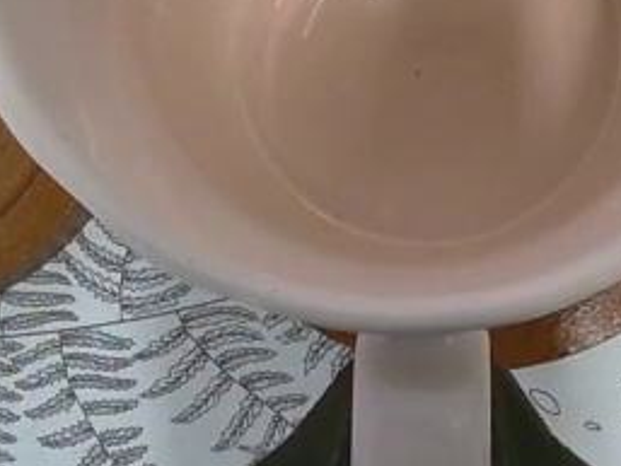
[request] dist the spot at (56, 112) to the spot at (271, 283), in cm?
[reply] 2.7
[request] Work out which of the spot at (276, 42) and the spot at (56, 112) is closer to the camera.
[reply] spot at (56, 112)
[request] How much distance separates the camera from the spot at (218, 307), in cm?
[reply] 19.0
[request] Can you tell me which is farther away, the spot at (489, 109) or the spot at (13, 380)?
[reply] spot at (13, 380)
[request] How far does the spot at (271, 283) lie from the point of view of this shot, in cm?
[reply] 7.9
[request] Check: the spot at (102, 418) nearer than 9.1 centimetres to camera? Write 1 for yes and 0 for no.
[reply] 0
